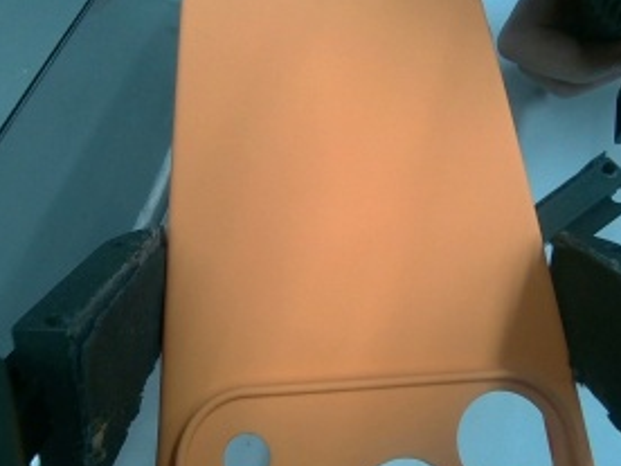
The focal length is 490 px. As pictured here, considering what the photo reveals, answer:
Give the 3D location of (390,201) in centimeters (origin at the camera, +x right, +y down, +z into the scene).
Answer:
(1.5, -0.6, 8.9)

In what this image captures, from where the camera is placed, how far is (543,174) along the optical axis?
0.214 m

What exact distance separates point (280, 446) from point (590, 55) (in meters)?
0.175

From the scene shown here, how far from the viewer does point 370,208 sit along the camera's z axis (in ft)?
0.292

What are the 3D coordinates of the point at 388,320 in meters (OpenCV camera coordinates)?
(0.013, 0.015, 0.082)

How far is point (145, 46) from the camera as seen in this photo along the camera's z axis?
0.225m

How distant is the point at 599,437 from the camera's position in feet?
0.567

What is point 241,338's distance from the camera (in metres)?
0.080

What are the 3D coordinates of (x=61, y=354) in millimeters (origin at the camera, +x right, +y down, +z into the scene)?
(-30, 15, 59)

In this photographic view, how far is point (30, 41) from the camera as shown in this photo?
0.222 meters

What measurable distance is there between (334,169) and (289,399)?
41mm

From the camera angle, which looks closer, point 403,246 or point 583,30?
point 403,246

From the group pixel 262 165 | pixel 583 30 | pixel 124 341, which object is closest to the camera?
pixel 124 341

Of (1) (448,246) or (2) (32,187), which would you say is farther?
(2) (32,187)

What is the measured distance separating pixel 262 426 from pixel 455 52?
0.082 m

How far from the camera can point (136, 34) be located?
8.93 inches

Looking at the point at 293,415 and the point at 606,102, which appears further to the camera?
the point at 606,102

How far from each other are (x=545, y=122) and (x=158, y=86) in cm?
17.8

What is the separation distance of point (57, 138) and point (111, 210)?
43 millimetres

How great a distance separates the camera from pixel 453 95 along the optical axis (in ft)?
0.322

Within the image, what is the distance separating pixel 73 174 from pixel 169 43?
3.04 inches

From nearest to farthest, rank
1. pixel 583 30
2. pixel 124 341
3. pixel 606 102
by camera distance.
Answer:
pixel 124 341 → pixel 583 30 → pixel 606 102

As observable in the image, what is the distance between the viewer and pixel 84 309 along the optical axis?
0.207ft
